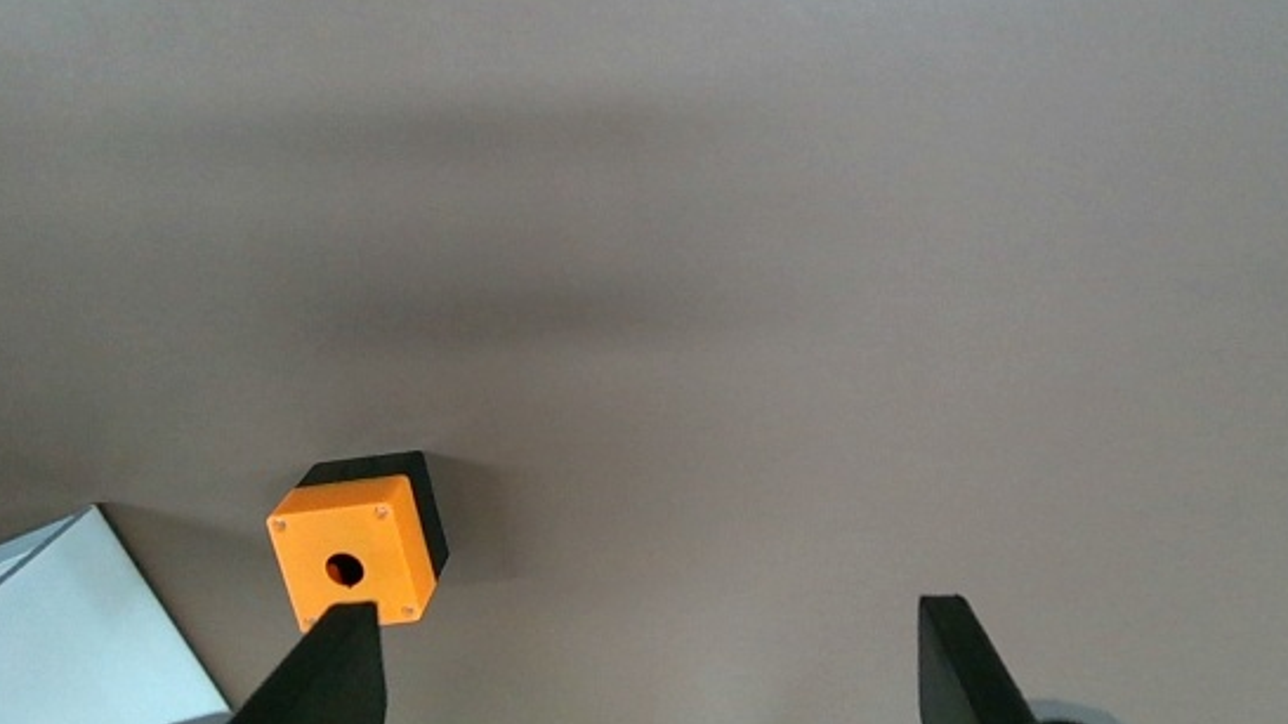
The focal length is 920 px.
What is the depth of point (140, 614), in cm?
56.2
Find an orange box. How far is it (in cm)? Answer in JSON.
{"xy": [345, 536], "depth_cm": 50.3}
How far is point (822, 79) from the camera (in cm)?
49.4
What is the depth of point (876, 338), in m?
0.537
